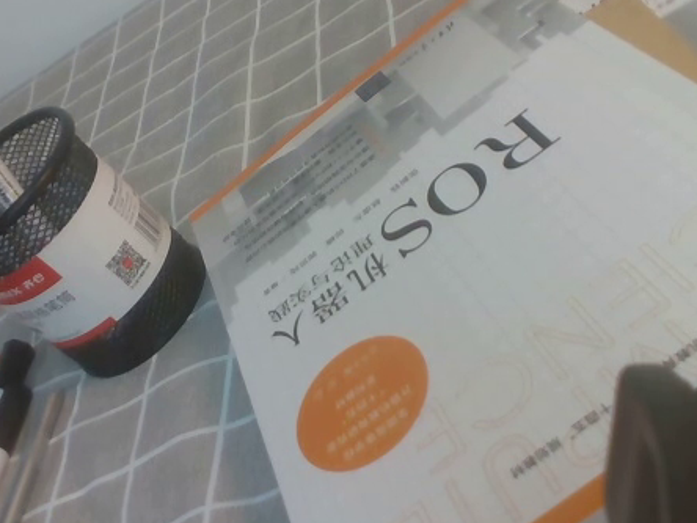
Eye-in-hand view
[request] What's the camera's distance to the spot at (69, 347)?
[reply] 0.441 metres or so.
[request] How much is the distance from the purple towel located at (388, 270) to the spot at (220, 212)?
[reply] I can't find the purple towel in this picture.
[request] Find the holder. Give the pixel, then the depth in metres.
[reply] (66, 247), 0.402 metres
